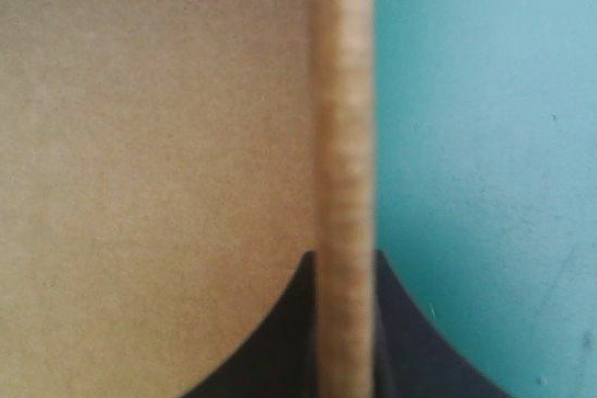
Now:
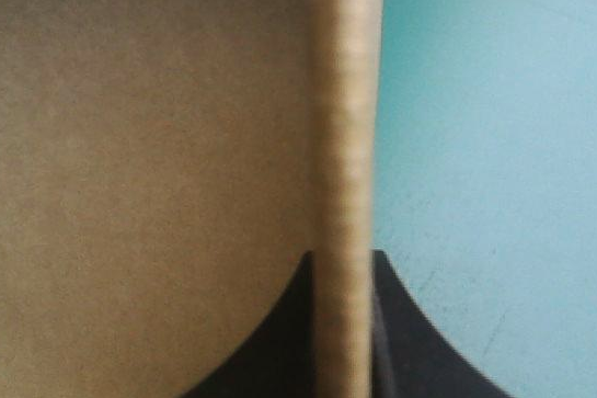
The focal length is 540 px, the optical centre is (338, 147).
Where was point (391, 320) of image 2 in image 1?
on the gripper
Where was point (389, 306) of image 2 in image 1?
on the gripper
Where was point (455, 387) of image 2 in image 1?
on the gripper
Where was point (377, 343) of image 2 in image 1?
on the gripper
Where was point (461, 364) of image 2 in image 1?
on the gripper
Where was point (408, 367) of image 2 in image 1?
on the gripper
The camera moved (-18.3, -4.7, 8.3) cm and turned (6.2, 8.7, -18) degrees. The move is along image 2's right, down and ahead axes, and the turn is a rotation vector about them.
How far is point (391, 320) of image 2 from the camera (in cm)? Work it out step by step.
In image 1: it moves with the camera, so can't triangulate
Depth ≈ 8.9 cm
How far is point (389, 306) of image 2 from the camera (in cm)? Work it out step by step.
In image 1: it moves with the camera, so can't triangulate
Depth ≈ 9.3 cm
